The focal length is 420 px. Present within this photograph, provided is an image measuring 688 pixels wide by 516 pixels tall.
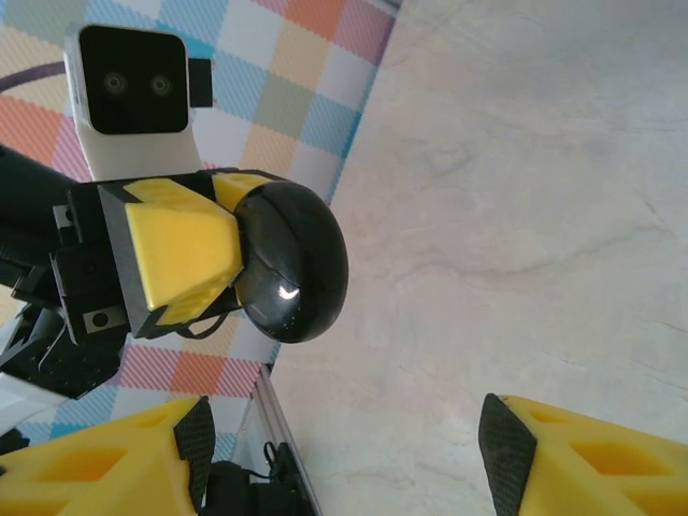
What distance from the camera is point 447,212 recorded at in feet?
1.487

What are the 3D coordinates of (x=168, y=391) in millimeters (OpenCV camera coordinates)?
(-325, 252, 799)

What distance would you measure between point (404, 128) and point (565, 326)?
36.3cm

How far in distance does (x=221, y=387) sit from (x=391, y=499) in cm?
50.8

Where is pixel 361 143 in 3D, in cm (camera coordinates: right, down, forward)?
(3.7, -18.9, 68.8)

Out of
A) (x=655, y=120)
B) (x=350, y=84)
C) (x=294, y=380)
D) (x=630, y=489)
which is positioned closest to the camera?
(x=630, y=489)

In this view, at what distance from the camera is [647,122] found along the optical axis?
0.939 ft

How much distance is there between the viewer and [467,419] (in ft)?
1.188

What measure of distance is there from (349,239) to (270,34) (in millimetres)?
363

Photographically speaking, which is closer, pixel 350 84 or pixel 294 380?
pixel 294 380

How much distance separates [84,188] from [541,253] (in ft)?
1.033

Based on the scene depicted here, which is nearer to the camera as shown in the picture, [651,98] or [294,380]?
[651,98]

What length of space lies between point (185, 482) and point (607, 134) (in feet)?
1.156

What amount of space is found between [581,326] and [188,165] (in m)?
0.275

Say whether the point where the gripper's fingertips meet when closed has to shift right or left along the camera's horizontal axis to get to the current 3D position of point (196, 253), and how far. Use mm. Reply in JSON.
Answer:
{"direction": "left", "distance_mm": 45}

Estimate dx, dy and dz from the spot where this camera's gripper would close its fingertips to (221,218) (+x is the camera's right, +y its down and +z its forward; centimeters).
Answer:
(-3.6, -4.7, 3.2)

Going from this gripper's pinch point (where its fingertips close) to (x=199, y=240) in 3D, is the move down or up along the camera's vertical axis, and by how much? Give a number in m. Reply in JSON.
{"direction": "up", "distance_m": 0.041}

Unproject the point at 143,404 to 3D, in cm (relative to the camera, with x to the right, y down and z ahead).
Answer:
(-36.7, 27.3, 78.7)

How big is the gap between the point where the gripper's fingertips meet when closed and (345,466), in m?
0.466

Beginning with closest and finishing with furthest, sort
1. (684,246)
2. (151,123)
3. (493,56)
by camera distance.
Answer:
(151,123)
(684,246)
(493,56)

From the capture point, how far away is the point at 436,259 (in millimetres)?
451

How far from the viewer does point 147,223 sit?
0.421 ft

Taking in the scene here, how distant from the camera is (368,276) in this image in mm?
568

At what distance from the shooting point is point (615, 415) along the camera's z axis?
0.854 ft

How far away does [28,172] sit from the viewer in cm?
23.7

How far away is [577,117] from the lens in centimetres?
33.7

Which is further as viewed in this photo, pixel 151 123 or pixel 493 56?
pixel 493 56
